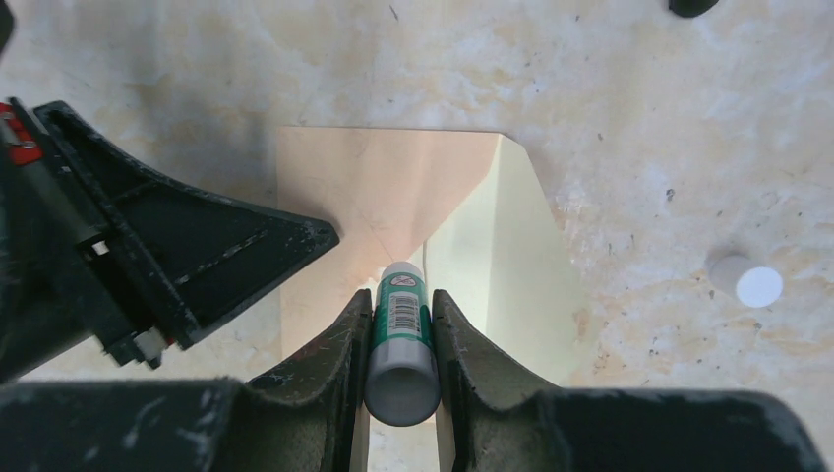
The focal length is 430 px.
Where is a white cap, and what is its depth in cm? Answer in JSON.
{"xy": [748, 280], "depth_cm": 19.0}
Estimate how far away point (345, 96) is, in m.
0.208
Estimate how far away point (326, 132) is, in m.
0.213
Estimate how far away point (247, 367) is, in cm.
24.8
